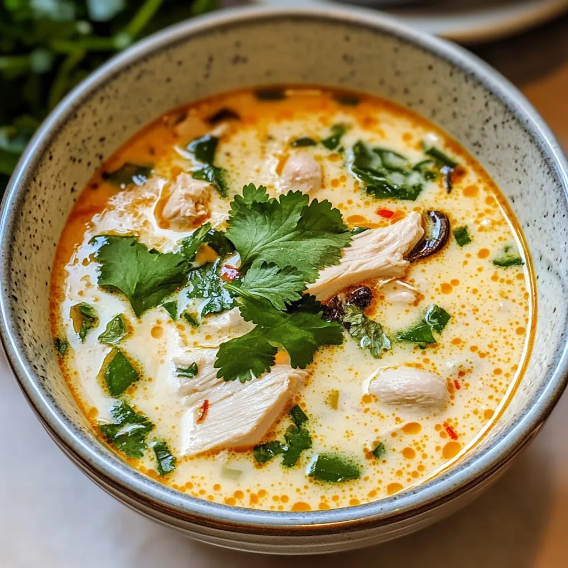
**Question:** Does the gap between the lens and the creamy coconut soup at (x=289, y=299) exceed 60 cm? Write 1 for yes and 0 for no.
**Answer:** 0

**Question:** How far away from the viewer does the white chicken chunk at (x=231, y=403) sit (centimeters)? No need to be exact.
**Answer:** The white chicken chunk at (x=231, y=403) sits about 30 cm away.

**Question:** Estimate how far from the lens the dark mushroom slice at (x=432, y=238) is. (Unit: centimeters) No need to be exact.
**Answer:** The camera is 33 cm from the dark mushroom slice at (x=432, y=238).

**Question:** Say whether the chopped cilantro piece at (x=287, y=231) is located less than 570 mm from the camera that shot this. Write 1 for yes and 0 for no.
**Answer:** 1

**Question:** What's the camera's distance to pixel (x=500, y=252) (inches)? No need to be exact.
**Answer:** 13 in.

